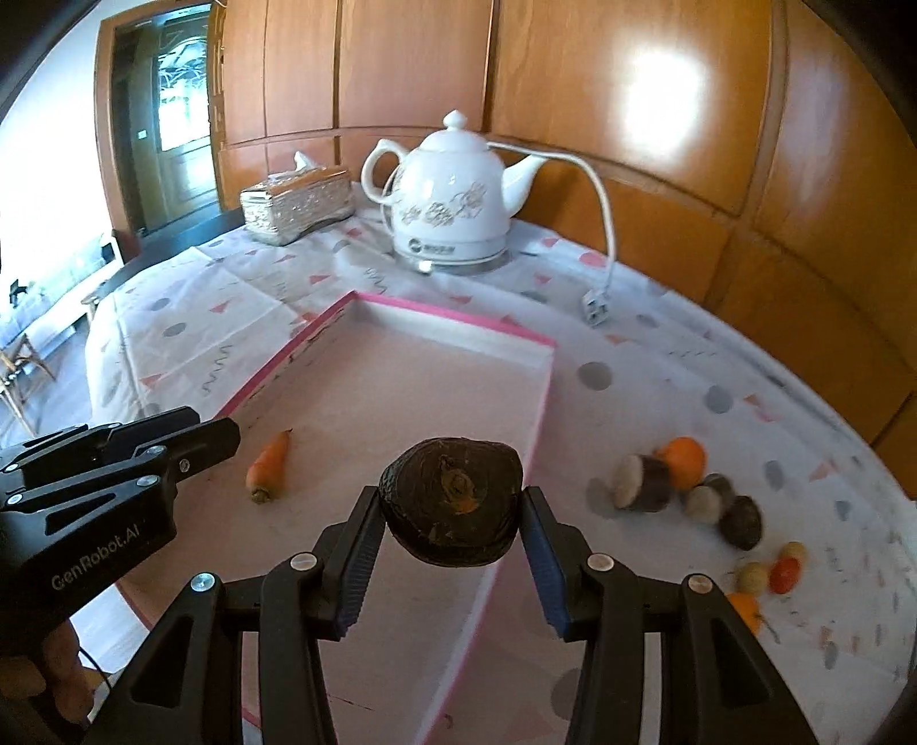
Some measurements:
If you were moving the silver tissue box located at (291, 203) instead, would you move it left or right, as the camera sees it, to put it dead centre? right
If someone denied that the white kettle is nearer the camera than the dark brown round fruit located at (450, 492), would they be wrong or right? right
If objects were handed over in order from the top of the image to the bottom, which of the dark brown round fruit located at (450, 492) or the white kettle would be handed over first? the white kettle
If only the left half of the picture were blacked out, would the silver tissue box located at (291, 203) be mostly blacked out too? yes
